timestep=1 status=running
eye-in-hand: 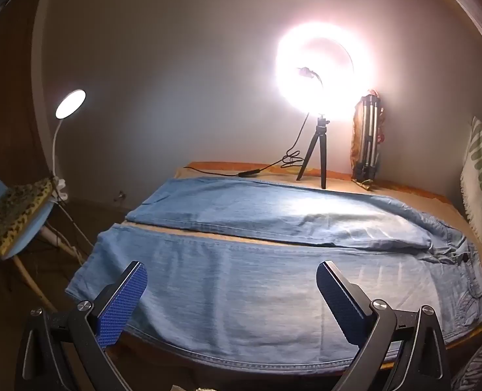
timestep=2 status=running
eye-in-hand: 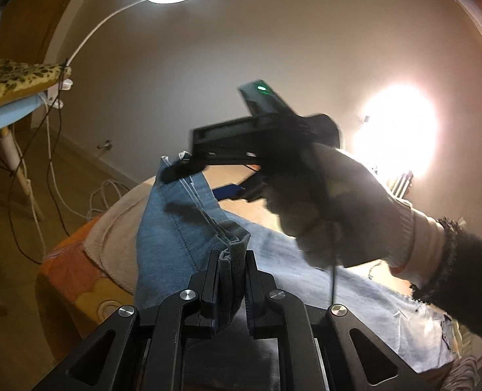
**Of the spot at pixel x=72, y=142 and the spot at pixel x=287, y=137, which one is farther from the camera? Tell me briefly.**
The spot at pixel x=72, y=142.

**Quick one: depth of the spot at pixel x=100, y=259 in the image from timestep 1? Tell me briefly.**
About 30.7 cm from the camera.

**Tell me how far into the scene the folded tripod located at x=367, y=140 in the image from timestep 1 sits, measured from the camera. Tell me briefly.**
That's 50.4 cm.

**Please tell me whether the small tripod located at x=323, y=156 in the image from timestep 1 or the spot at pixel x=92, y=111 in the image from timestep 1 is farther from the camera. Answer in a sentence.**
The spot at pixel x=92, y=111 in the image from timestep 1 sits farther back.

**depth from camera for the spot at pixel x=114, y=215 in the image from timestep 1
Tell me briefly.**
The depth is 101.3 cm.

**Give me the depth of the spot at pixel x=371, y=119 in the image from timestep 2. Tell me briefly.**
55.1 cm or so.

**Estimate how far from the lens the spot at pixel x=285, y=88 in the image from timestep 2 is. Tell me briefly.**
Approximately 57.8 cm.

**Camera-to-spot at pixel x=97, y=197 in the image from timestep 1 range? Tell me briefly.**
Maybe 105.5 cm.

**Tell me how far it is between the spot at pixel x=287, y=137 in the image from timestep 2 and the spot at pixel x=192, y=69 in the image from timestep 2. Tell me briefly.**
Straight line: 65.2 cm.

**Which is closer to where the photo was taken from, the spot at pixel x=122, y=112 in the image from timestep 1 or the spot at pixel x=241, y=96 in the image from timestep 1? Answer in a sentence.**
The spot at pixel x=241, y=96 in the image from timestep 1 is the nearer one.

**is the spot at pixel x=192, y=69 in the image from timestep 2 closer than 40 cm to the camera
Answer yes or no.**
No

